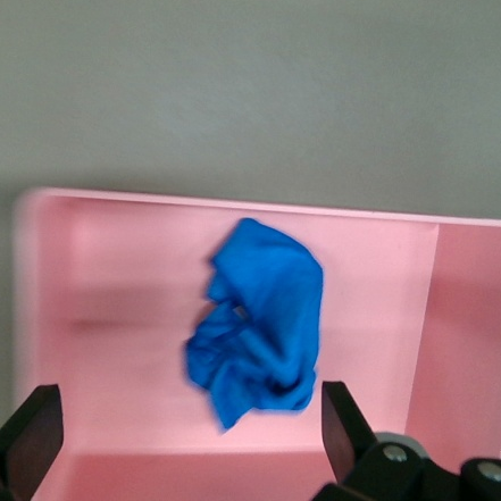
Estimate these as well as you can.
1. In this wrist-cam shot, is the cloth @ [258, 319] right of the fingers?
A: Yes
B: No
A
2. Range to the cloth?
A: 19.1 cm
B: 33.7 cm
B
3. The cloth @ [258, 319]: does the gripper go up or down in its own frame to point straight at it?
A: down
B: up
A
